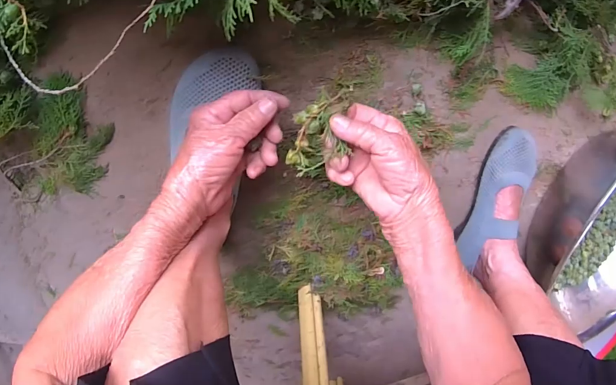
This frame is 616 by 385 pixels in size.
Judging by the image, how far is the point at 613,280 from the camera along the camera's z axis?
2.013 ft

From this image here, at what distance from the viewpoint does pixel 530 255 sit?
1.739ft

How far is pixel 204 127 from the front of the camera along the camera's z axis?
0.976 ft

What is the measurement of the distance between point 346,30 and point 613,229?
662 mm

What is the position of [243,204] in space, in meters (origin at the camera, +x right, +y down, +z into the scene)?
(-0.082, 0.016, 0.466)

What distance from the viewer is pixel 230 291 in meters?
0.533

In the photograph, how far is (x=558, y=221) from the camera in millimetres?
473

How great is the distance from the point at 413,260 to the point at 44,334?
30.7 centimetres

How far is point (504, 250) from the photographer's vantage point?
0.446 m

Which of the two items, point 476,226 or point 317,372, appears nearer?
point 317,372

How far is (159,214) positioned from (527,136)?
1.469 feet

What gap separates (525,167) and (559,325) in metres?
0.218

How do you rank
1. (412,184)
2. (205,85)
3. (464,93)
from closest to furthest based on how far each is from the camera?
1. (412,184)
2. (205,85)
3. (464,93)

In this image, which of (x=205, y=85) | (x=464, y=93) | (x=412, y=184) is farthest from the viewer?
(x=464, y=93)

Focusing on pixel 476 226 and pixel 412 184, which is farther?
pixel 476 226

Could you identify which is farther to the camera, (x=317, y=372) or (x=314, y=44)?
(x=317, y=372)

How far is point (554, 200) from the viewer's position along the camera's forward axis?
0.496 metres

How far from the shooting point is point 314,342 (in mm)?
462

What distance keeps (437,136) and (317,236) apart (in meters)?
0.199

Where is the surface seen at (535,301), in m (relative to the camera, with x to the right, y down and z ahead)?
(0.280, 0.138, 0.381)

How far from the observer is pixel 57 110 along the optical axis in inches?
14.22

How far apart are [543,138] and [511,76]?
0.123 meters

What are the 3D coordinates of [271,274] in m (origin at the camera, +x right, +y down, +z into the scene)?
(-0.050, 0.116, 0.516)
